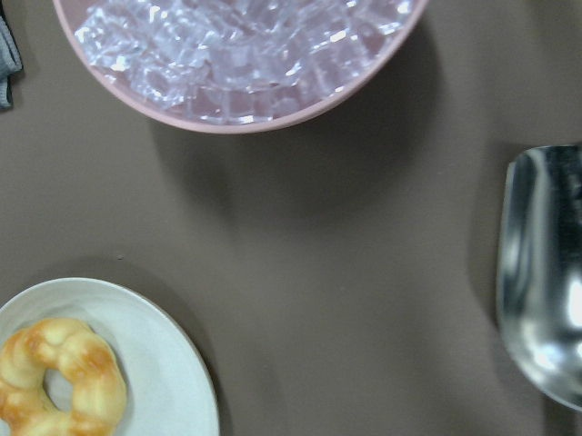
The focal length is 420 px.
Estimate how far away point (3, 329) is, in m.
0.335
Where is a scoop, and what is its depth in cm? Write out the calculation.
Location: (540, 247)
Endpoints: (539, 147), (539, 389)
Apparent size = 389 - 147 = 242 px
Real size ≈ 13.8 cm
Distance = focal length × real size / apparent size = 420 × 13.8 / 242 = 24.0 cm
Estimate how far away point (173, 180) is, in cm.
31.4
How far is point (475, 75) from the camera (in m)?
0.269
